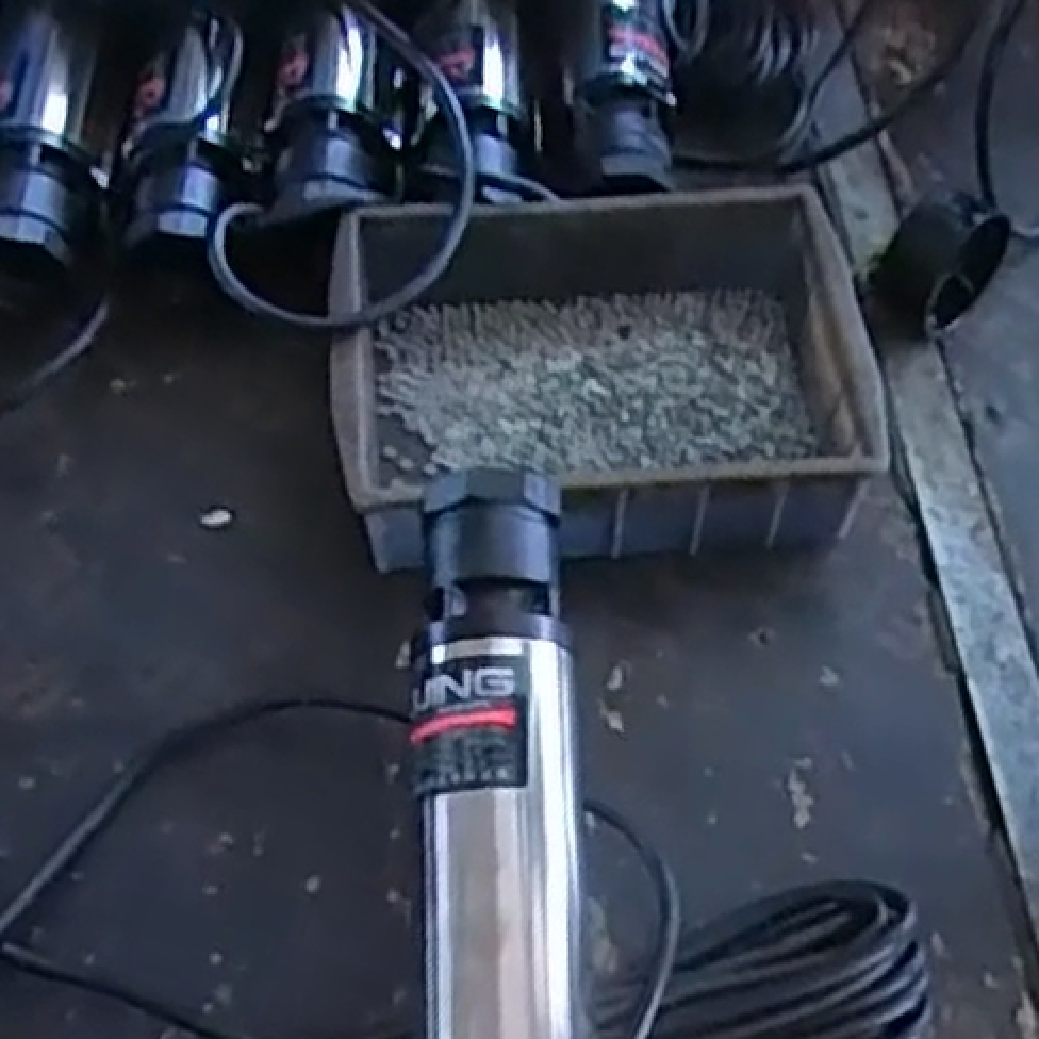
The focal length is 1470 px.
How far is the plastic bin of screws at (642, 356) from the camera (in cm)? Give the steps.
Edges: (330, 398), (877, 363)
True span ≈ 26.6 cm
Apparent span = √((877 − 330)² + (398 − 363)²) = 548 px
Distance from the camera = focal length × true span ÷ apparent span = 1470 × 26.6 ÷ 548 = 71.4 cm
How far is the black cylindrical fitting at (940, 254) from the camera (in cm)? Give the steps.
Edges: (979, 199), (903, 319)
True span ≈ 7.4 cm
Apparent span = √((979 − 903)² + (319 − 199)²) = 142 px
Distance from the camera = focal length × true span ÷ apparent span = 1470 × 7.4 ÷ 142 = 76.6 cm
